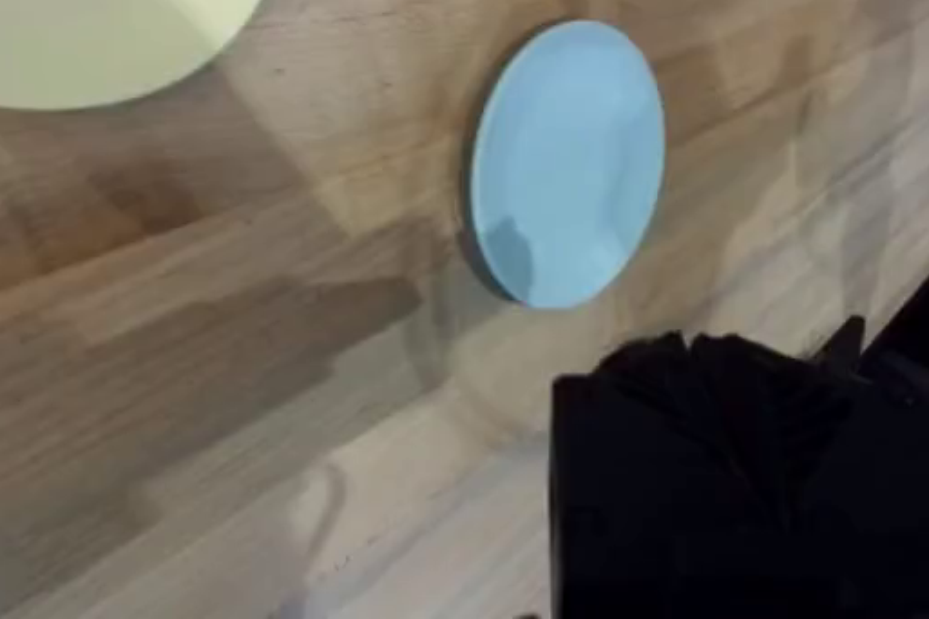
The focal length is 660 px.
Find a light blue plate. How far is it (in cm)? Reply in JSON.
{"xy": [569, 163], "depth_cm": 26.9}
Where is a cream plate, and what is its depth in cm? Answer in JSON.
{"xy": [87, 33], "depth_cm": 14.3}
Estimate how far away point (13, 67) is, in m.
0.135
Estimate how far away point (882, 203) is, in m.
0.586
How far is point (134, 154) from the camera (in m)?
0.161
